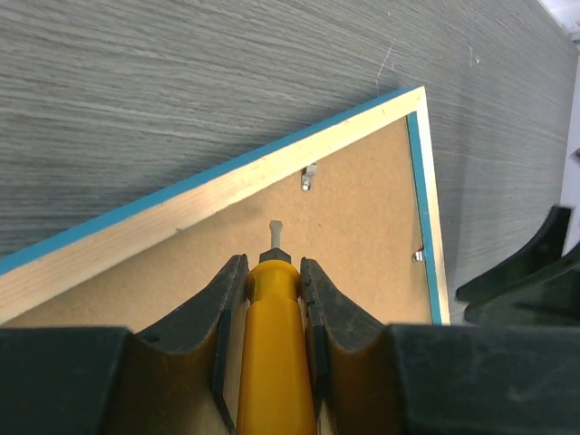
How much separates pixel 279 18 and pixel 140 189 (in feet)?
0.391

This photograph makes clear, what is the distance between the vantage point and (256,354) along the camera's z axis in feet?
0.303

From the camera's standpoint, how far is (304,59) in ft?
0.737

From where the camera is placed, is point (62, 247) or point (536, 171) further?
point (536, 171)

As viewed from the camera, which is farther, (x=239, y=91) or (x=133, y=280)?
(x=239, y=91)

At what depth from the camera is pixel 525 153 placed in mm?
513

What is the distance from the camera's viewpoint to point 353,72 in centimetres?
25.6

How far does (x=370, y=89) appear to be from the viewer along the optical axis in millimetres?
270

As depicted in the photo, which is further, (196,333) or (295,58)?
(295,58)

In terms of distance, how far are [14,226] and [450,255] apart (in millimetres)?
360

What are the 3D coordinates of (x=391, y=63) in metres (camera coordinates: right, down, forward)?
(0.073, -0.111, 0.285)

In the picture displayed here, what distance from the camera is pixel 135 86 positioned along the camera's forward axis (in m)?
0.159

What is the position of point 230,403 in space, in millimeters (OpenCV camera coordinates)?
(-13, 42, 87)

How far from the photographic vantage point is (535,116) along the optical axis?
0.528 m

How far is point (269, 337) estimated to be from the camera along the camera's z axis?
0.097 metres

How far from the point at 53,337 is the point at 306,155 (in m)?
0.180

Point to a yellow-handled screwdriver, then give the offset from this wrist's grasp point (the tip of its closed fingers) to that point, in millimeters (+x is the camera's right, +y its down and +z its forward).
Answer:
(278, 354), offset (4, 14, -57)

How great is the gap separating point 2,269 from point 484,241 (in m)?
0.448
